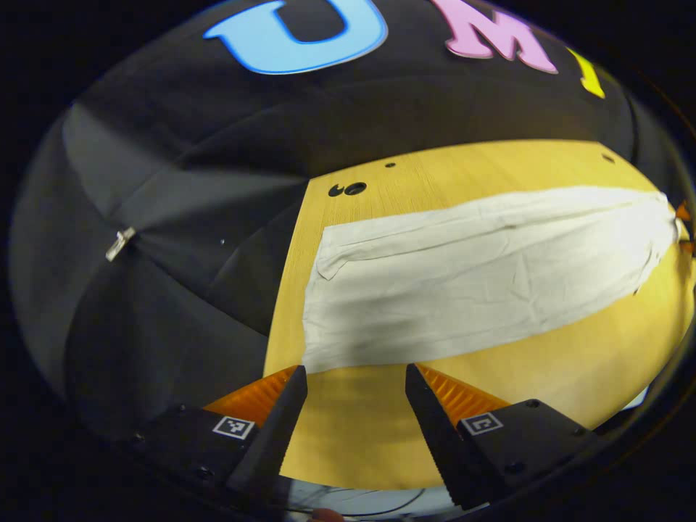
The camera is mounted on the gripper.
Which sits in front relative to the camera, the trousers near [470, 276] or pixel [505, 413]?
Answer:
Pixel [505, 413]
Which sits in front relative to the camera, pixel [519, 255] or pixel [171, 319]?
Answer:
Pixel [519, 255]
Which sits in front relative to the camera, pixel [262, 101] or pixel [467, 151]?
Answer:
Pixel [262, 101]
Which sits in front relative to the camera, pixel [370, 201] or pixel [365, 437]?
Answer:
Pixel [365, 437]
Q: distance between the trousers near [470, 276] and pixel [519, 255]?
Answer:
3.4 inches
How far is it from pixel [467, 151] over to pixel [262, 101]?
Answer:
20.8 inches
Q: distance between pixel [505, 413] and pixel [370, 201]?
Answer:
18.5 inches
